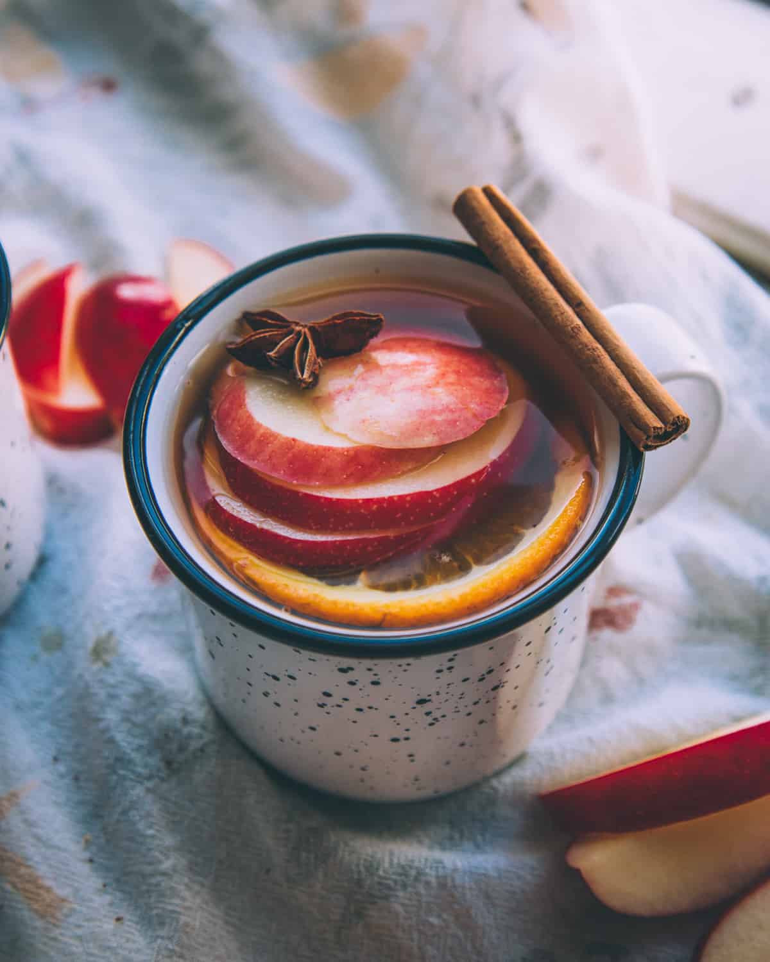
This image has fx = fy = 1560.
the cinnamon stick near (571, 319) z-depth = 283 mm
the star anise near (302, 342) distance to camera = 285 mm
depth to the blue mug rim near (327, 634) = 243 mm
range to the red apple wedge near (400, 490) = 268 mm
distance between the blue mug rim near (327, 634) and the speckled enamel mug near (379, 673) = 12 mm
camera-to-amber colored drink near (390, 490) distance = 268 mm
